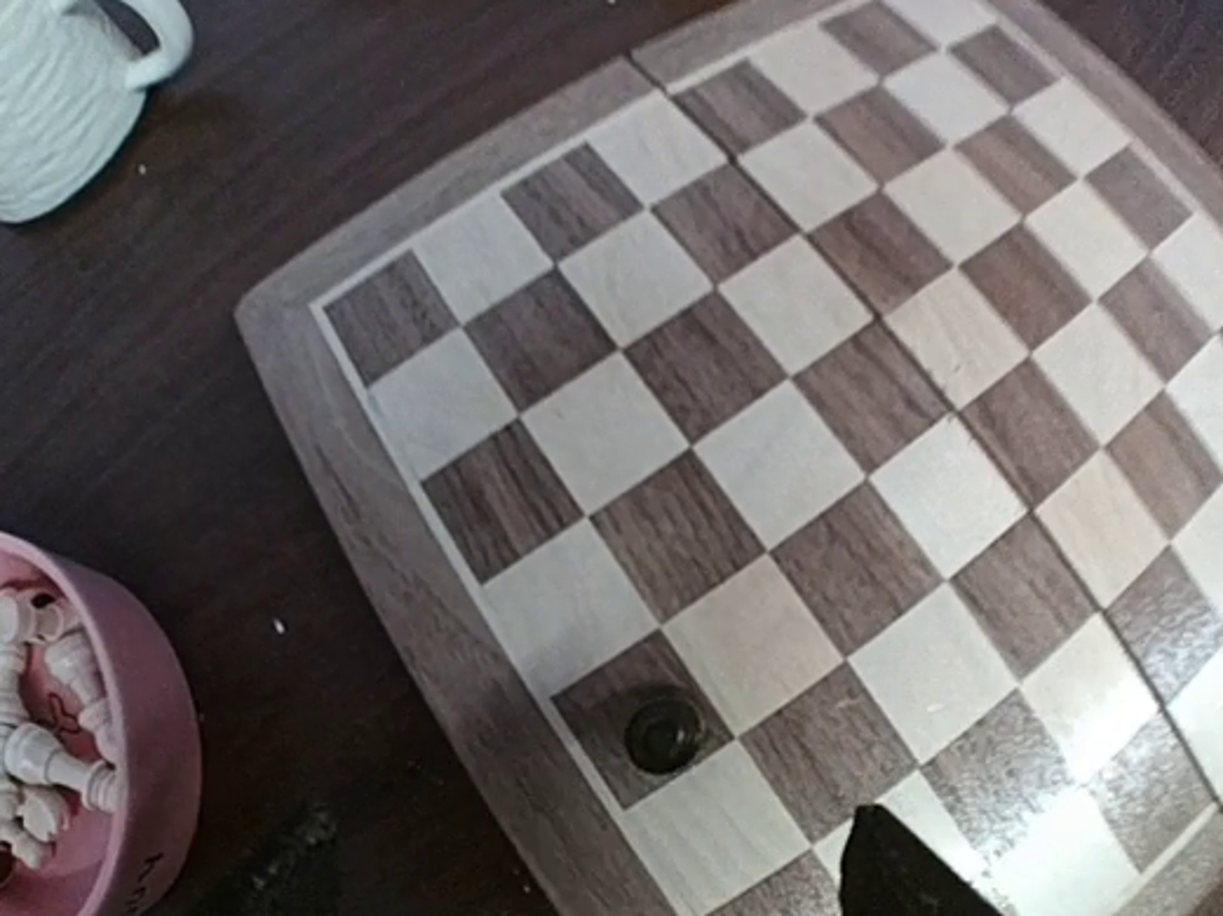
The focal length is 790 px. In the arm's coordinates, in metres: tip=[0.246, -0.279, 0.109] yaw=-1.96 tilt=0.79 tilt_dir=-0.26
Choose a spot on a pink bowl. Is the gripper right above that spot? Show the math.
Pink bowl: pixel (118, 863)
Where the gripper would land: (634, 799)
Gap right in the picture ≈ -0.127 m
Gap up in the picture ≈ -0.028 m
Picture right, in the arm's axes = (cos(yaw), sin(yaw)) = (cos(-1.96), sin(-1.96)) = (-0.379, -0.925)
Picture up, in the arm's axes = (-sin(yaw), cos(yaw)) = (0.925, -0.379)
Move = gap right × picture right + gap up × picture up = -0.127 × (-0.379, -0.925) + (-0.028) × (0.925, -0.379) = (0.022, 0.128) m
Goal = tip + move = (0.246, -0.279) + (0.022, 0.128) = (0.268, -0.151) m
Distance to move = √(0.022² + 0.128²) = 0.130 m
Lined up (within 0.02 m)? 0.130 ≥ 0.02, so no
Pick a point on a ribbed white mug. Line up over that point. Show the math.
Ribbed white mug: pixel (12, 78)
Where the gripper would land: (634, 799)
Gap right in the picture ≈ -0.222 m
Gap up in the picture ≈ 0.220 m
Picture right, in the arm's axes = (cos(yaw), sin(yaw)) = (cos(-1.96), sin(-1.96)) = (-0.379, -0.925)
Picture up, in the arm's axes = (-sin(yaw), cos(yaw)) = (0.925, -0.379)
Move = gap right × picture right + gap up × picture up = -0.222 × (-0.379, -0.925) + 0.220 × (0.925, -0.379) = (0.288, 0.122) m
Goal = tip + move = (0.246, -0.279) + (0.288, 0.122) = (0.534, -0.157) m
Distance to move = √(0.288² + 0.122²) = 0.313 m
Already lined up (within 0.02 m)? 0.313 ≥ 0.02, so no
